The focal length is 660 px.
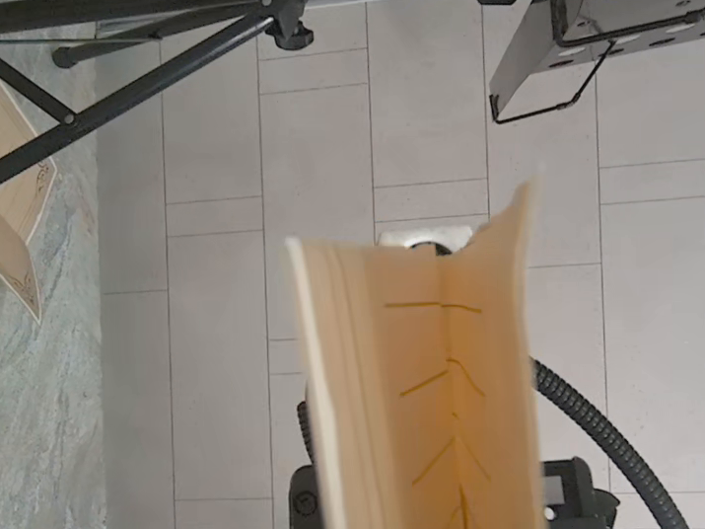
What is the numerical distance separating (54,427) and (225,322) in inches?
8.58

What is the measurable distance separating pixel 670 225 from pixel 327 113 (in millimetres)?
394

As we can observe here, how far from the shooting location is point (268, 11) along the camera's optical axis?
451 mm

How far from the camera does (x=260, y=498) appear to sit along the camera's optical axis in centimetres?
73.7

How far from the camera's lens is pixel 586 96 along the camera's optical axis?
73.9 cm

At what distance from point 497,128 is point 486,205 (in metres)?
0.080

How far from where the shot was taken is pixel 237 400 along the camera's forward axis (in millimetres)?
756

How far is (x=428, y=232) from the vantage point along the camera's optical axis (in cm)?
74.6

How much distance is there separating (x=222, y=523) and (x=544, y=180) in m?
0.514

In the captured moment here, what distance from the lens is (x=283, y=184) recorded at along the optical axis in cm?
77.8

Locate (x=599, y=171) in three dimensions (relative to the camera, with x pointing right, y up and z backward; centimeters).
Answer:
(26.7, 8.9, -72.8)

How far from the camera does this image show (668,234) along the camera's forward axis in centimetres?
70.9

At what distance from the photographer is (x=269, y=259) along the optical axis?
0.770 metres

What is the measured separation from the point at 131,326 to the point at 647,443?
596 mm

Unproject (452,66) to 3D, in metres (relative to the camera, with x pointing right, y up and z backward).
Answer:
(0.111, 0.199, -0.765)

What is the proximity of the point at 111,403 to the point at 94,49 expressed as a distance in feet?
1.203

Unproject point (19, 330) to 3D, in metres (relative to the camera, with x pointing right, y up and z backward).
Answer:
(-0.292, -0.057, -0.581)

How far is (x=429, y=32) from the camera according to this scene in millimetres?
774
